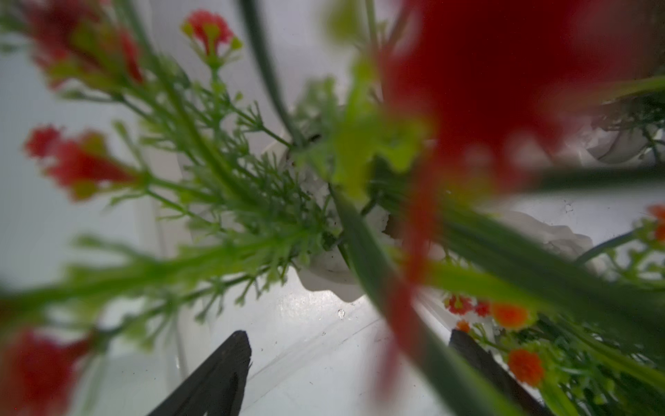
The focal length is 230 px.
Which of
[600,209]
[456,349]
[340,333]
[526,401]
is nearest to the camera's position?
[526,401]

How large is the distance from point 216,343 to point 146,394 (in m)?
0.055

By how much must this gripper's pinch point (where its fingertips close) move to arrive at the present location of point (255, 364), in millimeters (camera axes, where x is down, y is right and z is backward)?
(59, -67, -80)

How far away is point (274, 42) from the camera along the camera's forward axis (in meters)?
0.152

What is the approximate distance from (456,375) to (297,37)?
191mm

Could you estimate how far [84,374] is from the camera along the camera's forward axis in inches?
5.94

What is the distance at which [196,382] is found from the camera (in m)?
0.067

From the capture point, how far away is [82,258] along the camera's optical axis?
5.63 inches

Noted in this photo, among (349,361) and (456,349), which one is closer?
(456,349)

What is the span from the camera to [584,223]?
0.755 feet

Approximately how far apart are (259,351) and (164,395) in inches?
2.67

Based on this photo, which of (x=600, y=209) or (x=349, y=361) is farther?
(x=600, y=209)

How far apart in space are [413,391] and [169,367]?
0.196m

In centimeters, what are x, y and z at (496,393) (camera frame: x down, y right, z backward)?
(4.9, 4.3, -6.6)

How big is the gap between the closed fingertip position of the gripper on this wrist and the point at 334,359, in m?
0.113

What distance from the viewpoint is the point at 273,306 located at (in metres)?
0.173

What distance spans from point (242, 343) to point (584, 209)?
31.2 cm

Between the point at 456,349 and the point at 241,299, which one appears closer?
the point at 456,349

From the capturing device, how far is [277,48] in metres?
0.153

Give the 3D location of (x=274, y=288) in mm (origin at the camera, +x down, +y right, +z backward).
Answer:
(55, -51, -172)

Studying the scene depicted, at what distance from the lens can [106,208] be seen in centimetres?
14.1

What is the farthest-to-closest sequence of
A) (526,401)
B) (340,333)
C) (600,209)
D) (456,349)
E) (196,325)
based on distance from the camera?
(600,209) → (340,333) → (196,325) → (456,349) → (526,401)

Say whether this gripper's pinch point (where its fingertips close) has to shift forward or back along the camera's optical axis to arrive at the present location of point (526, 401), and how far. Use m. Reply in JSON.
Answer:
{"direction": "back", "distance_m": 0.034}

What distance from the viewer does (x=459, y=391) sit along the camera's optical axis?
0.080m

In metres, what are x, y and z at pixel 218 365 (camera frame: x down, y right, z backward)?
(0.047, -0.040, -0.074)

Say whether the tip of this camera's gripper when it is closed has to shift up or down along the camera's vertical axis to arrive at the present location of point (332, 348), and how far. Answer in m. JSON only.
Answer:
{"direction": "down", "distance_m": 0.055}
